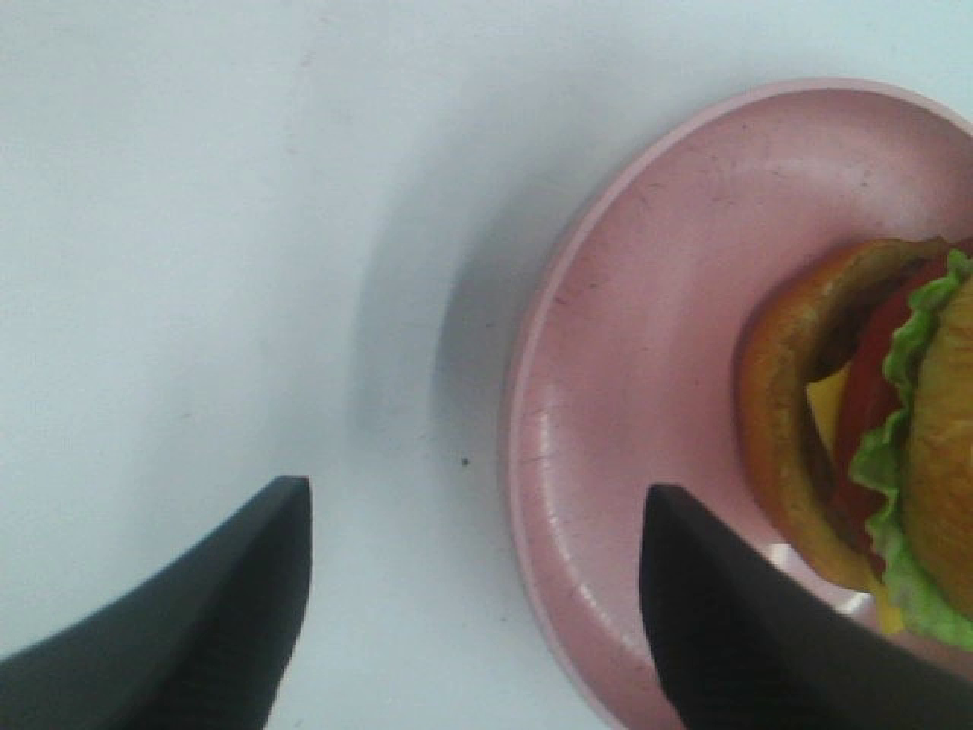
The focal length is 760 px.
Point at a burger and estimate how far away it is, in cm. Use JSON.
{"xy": [897, 455], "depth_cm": 17.8}
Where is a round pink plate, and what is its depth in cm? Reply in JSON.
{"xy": [640, 380], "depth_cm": 21.5}
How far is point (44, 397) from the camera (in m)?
0.17
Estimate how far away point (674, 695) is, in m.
0.11
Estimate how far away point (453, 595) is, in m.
0.21
